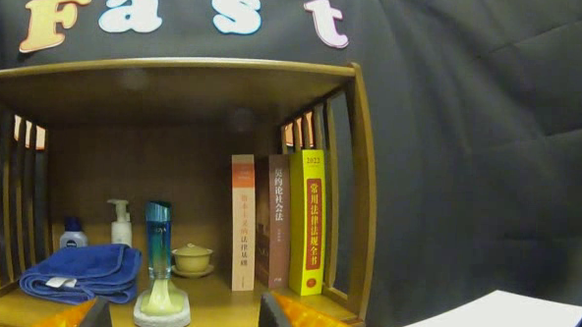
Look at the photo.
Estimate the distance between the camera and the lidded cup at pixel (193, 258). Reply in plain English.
The camera is separated from the lidded cup at pixel (193, 258) by 0.624 meters.

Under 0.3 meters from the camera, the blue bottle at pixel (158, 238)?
No

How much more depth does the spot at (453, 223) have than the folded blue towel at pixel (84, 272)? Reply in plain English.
Taking the folded blue towel at pixel (84, 272) as the reference, the spot at (453, 223) is farther away by 0.946 meters.

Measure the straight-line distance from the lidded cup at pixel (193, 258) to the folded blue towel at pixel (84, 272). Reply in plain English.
The direct distance between the lidded cup at pixel (193, 258) and the folded blue towel at pixel (84, 272) works out to 0.243 meters.

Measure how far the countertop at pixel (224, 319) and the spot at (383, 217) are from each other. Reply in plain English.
The actual distance between the countertop at pixel (224, 319) and the spot at (383, 217) is close to 0.972 meters.

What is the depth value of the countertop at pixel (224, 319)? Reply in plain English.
From where the picture was taken, the countertop at pixel (224, 319) is about 0.422 meters away.

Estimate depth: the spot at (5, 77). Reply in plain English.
By my estimate, the spot at (5, 77) is 0.309 meters from the camera.

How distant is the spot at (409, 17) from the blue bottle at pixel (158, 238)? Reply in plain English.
A string stretched from the blue bottle at pixel (158, 238) to the spot at (409, 17) would measure 1.840 meters.

